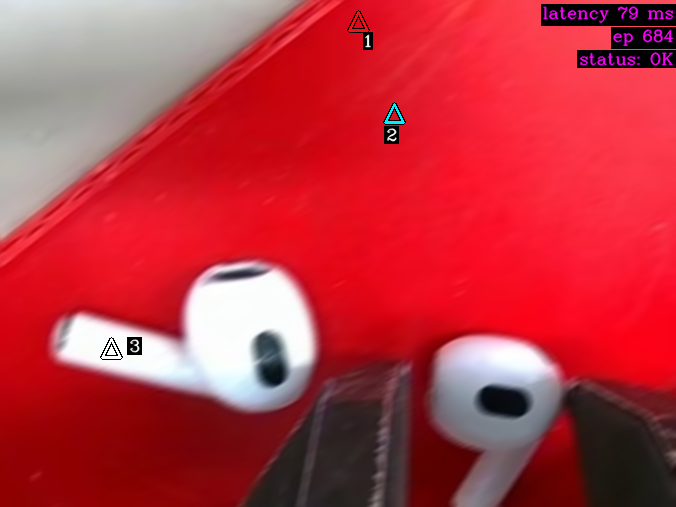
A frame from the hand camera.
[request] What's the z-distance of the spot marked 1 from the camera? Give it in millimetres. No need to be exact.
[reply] 93 millimeters.
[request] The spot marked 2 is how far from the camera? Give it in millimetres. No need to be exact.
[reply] 97 millimeters.
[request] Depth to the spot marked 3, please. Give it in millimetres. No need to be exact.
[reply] 100 millimeters.
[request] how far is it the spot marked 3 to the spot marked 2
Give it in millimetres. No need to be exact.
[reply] 43 millimeters.
